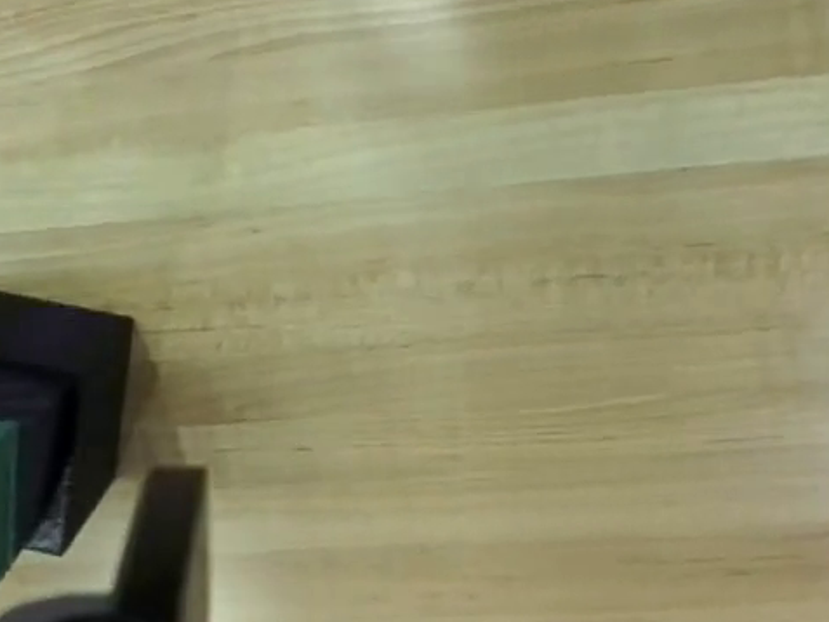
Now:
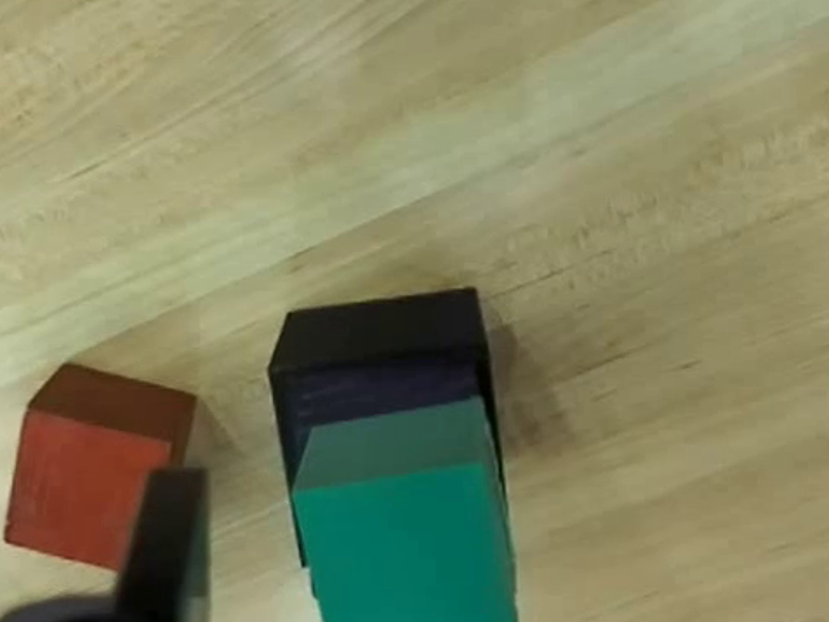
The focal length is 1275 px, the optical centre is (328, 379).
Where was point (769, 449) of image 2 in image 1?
[353, 544]
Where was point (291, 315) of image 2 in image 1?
out of view
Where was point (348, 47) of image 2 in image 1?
[76, 67]
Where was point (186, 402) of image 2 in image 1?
out of view
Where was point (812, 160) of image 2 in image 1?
[453, 305]
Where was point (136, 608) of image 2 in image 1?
on the gripper
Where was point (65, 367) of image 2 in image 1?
out of view
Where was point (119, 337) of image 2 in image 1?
out of view
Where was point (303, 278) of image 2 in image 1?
out of view
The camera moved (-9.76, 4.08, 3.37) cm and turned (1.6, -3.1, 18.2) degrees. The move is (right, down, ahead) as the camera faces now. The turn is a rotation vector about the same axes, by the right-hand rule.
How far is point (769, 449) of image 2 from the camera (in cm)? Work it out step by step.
Same point in image 1: (353, 544)
Lens distortion: small
Without the rotation = (353, 544) rotated by (-1.6, 3.1, -18.2) degrees = (478, 553)
Disparity in x = 478 − 769 = -291 px
Pixels from centre = 478 − 328 = 150 px
Depth = (focal length × move right − pixels from centre × move ahead) / disparity = (1275 × (-9.76) − 150 × 3.37) / (-291) = (-12444 − 505.5) / (-291) = -12949.5 / (-291) = 44.5 cm
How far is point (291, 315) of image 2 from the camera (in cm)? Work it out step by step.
Same point in image 1: out of view, so can't triangulate
Depth by eye ≈ 44.0 cm
